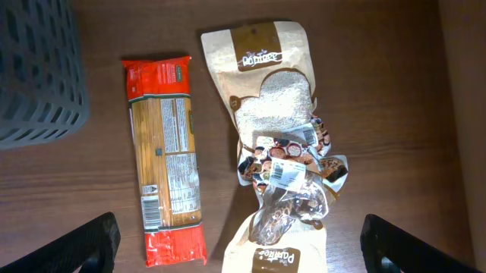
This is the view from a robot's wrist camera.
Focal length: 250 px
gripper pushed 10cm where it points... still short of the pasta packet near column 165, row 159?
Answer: yes
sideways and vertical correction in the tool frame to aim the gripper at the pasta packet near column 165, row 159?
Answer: Move 4.1in left and 3.8in down.
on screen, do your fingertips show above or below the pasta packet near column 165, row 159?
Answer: The fingertips appear below the pasta packet near column 165, row 159 in the picture.
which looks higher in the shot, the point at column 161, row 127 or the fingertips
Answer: In the shot, the point at column 161, row 127 appears higher than the fingertips.
